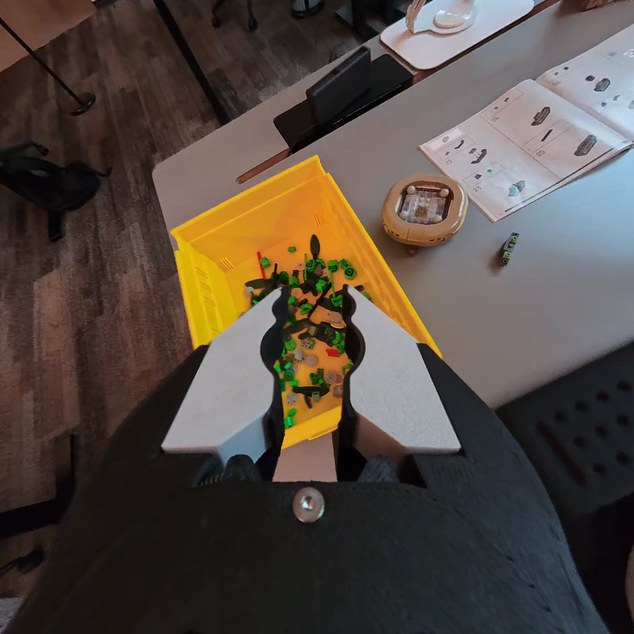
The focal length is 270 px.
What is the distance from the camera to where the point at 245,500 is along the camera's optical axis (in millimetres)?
51

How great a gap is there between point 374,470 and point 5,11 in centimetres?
666.5

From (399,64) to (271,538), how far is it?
2.293ft

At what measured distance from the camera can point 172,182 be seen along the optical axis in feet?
1.78

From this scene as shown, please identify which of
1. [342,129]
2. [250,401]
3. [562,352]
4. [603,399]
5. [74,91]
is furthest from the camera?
[74,91]

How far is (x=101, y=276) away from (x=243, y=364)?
1901 mm

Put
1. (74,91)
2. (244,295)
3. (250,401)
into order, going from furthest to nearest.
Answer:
(74,91), (244,295), (250,401)

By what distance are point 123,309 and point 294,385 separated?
4.800 feet

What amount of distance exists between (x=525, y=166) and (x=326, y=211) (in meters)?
0.28

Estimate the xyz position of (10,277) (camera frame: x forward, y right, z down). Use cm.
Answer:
(173.3, -195.1, -25.3)

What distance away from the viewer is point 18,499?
1209mm

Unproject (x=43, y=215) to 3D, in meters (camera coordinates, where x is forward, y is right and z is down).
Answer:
(1.873, -1.882, -0.702)

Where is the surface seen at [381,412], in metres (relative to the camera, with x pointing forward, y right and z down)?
(0.071, 0.017, 0.025)

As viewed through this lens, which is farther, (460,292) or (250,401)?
(460,292)

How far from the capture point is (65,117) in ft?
7.44

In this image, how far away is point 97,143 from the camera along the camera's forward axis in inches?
79.12

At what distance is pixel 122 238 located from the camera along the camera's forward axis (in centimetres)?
160.0

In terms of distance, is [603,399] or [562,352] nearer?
[603,399]

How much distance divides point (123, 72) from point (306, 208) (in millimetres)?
3143

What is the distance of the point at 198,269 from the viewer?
362mm

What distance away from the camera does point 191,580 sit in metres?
0.04

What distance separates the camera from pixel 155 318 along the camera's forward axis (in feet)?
4.44

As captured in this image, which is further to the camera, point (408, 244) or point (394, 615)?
point (408, 244)
